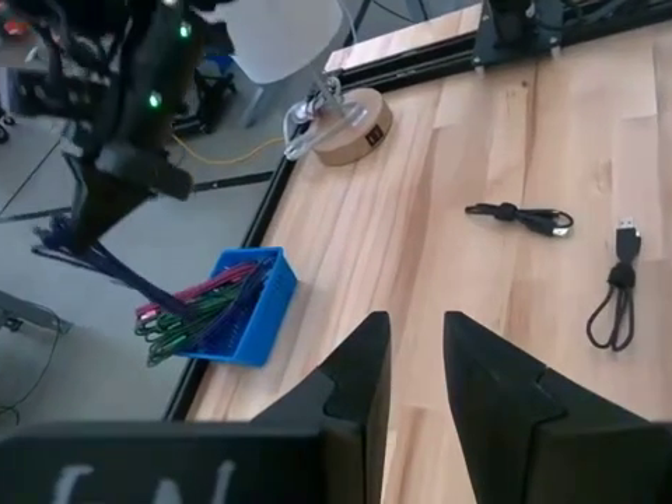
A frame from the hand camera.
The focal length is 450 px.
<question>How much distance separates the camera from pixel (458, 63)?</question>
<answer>approximately 690 mm</answer>
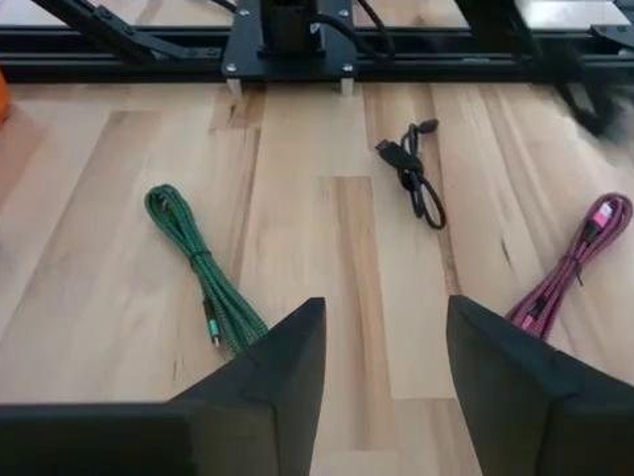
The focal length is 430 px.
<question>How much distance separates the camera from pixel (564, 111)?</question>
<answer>approximately 388 mm</answer>
